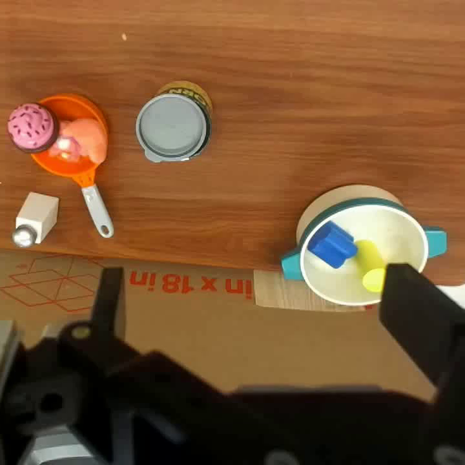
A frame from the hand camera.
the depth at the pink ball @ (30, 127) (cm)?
44.4 cm
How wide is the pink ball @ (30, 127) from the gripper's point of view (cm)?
4.7 cm
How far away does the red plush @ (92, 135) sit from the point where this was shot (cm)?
47.1 cm
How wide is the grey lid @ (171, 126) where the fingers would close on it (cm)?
6.6 cm
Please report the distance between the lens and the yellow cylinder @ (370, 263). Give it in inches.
20.6 in
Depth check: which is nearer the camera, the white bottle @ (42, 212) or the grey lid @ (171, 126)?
The grey lid
